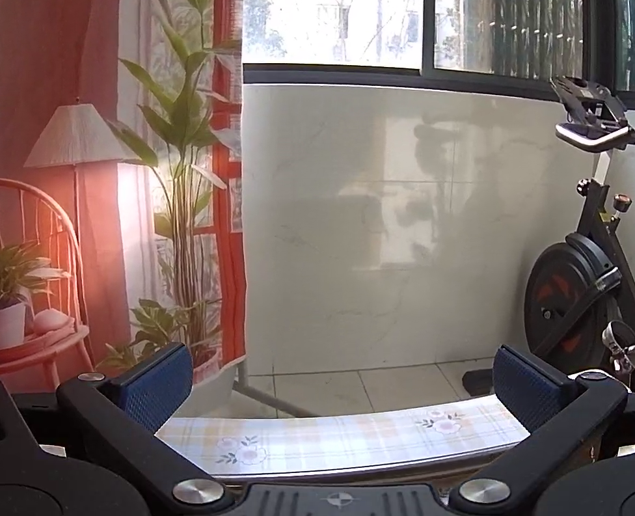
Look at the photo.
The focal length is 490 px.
Query: What's the depth of the spot at (125, 120) in this frame (cm)?
Result: 97.8 centimeters from the camera.
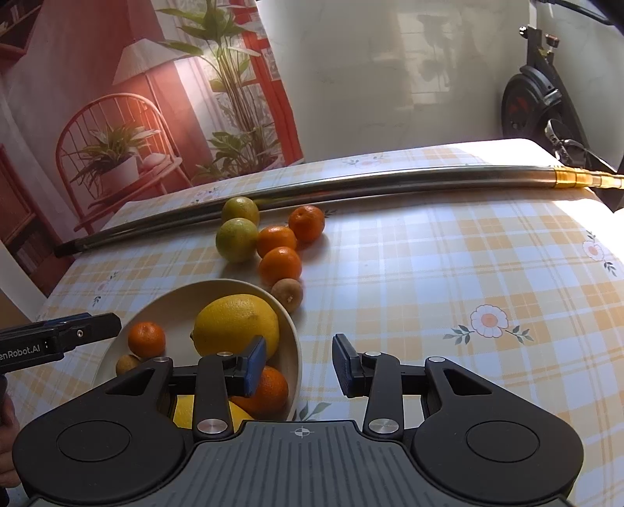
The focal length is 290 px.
Query: What's the depth of the spot at (472, 266) in this frame (cm)?
Result: 22.5 centimeters from the camera.
